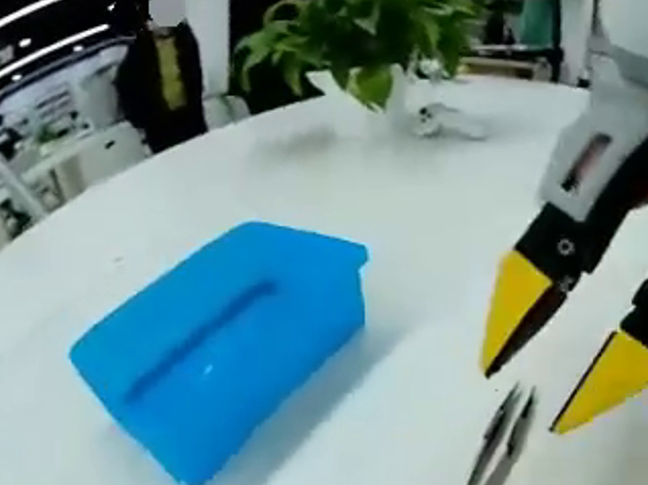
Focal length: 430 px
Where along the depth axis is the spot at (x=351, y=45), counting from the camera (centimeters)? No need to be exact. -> Approximately 60 cm
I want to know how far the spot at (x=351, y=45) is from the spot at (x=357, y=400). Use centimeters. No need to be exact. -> Approximately 54 cm
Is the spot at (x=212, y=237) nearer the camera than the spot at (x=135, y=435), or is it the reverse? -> The spot at (x=135, y=435)
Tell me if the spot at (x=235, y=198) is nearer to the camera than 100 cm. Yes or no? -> Yes
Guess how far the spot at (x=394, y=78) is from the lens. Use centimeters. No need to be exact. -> Approximately 64 cm
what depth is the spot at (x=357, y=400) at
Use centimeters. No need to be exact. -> Approximately 22 cm
